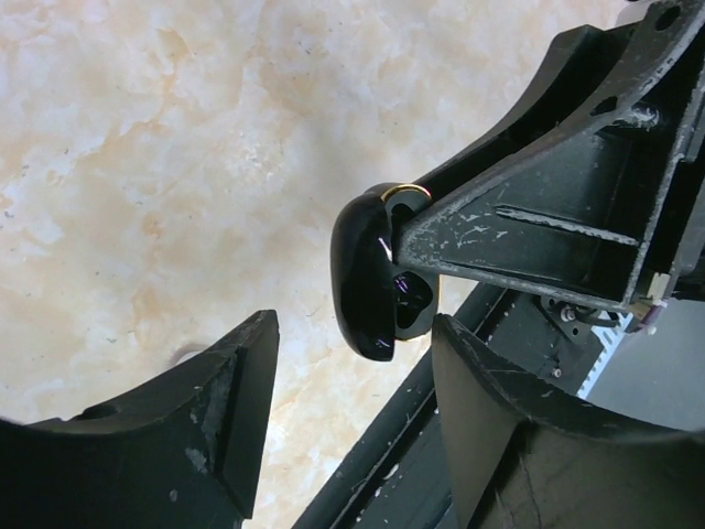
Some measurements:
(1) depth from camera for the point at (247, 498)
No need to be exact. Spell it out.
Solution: four inches
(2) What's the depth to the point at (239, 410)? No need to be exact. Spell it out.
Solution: four inches
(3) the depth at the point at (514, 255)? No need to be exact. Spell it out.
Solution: six inches
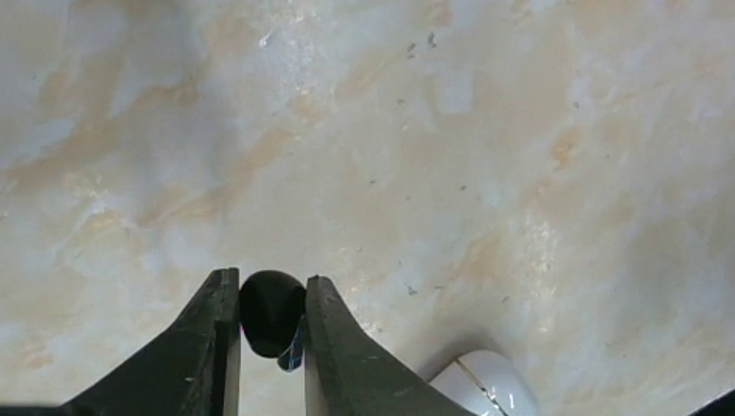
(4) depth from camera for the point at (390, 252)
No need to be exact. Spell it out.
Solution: nine inches
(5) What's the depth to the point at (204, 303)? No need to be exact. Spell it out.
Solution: five inches
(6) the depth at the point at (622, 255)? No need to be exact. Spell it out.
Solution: eleven inches
